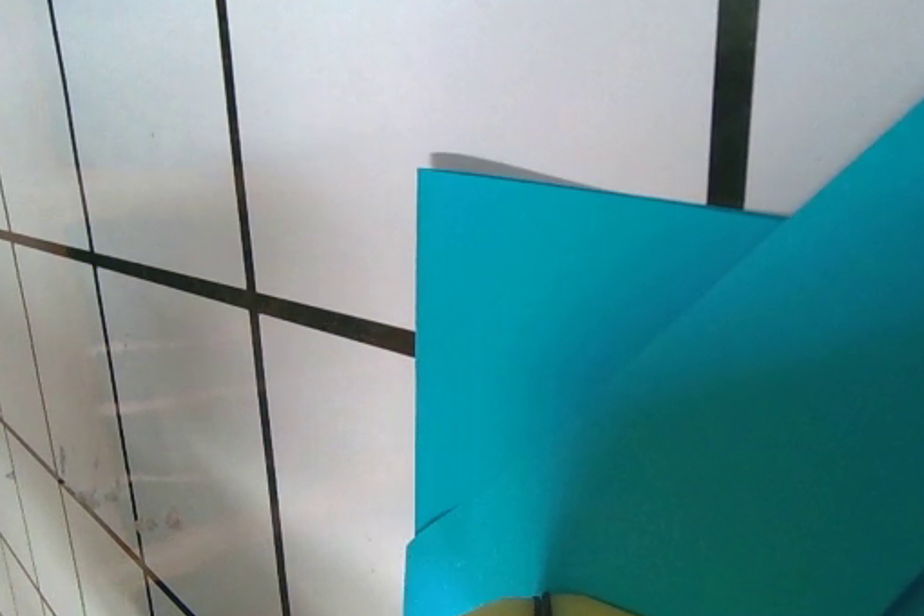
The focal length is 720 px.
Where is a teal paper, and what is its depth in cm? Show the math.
Pixel: (807, 437)
Edges: (672, 324), (901, 591)
Size in pixels = sqrt((901 - 672)^2 + (591 - 324)^2) = 352 px
Actual size ≈ 3.1 cm
Distance = focal length * actual size / size in pixels = 720 * 3.1 / 352 = 6.3 cm
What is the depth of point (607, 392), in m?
0.078
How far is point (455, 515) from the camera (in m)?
0.102
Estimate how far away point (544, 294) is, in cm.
8.3
